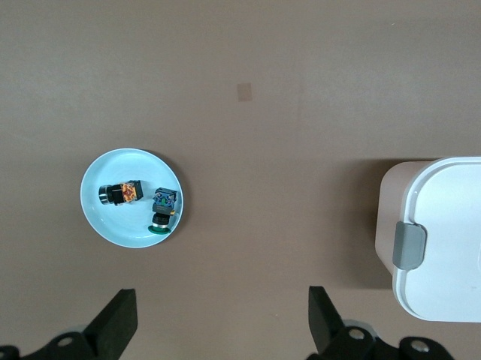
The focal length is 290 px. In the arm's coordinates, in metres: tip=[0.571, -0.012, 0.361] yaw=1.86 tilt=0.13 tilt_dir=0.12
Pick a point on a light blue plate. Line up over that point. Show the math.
Light blue plate: pixel (122, 224)
Spot straight below the gripper: (241, 173)
Gap right in the picture ≈ -0.224 m
Gap up in the picture ≈ -0.095 m
Picture right, in the arm's axes = (cos(yaw), sin(yaw)) = (cos(1.86), sin(1.86)) = (-0.285, 0.958)
Picture up, in the arm's axes = (-sin(yaw), cos(yaw)) = (-0.958, -0.285)
Move = gap right × picture right + gap up × picture up = -0.224 × (-0.285, 0.958) + (-0.095) × (-0.958, -0.285) = (0.155, -0.188) m
New position = tip + move = (0.571, -0.012) + (0.155, -0.188) = (0.726, -0.200) m
Distance to move = √(0.155² + (-0.188)²) = 0.244 m
Lined up before the move (within 0.02 m)? 0.244 ≥ 0.02, so no
